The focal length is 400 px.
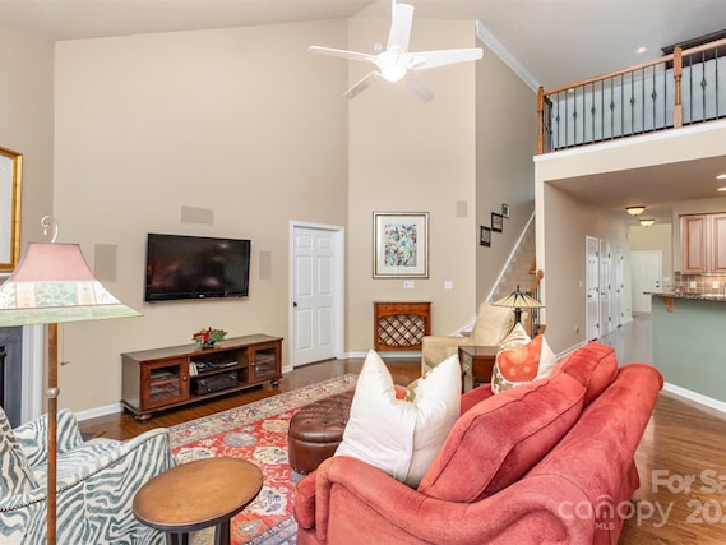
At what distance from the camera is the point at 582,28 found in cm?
579

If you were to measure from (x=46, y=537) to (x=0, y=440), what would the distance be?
0.35 meters

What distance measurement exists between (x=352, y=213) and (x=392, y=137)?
4.21 ft

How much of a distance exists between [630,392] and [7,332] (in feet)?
12.3

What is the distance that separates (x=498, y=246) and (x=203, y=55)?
4.83 meters

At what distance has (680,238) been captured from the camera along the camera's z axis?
230 inches

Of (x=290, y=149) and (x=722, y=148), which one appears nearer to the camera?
(x=722, y=148)

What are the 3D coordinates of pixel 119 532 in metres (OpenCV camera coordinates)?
(-0.91, 0.97, 1.51)

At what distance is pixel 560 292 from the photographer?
18.2 ft

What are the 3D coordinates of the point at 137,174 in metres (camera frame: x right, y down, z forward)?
(-2.13, -0.93, 3.80)

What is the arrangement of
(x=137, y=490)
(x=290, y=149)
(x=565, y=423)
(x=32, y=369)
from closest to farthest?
(x=565, y=423), (x=137, y=490), (x=32, y=369), (x=290, y=149)

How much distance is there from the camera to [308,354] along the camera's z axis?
5476mm

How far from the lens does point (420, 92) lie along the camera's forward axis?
11.1 feet

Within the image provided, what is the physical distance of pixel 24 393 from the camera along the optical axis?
296 centimetres

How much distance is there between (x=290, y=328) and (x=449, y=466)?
4235 millimetres

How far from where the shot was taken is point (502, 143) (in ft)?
21.5

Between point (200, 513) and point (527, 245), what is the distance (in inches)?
278

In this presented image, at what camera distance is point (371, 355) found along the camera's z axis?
157cm

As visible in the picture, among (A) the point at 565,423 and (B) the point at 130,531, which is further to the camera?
(B) the point at 130,531

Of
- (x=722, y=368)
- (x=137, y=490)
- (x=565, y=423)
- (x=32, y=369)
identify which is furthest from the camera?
(x=722, y=368)

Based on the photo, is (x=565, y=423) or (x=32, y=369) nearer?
(x=565, y=423)

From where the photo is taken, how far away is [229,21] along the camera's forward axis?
4263 mm

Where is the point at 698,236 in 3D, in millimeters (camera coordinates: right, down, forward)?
(4945, -525, 5665)
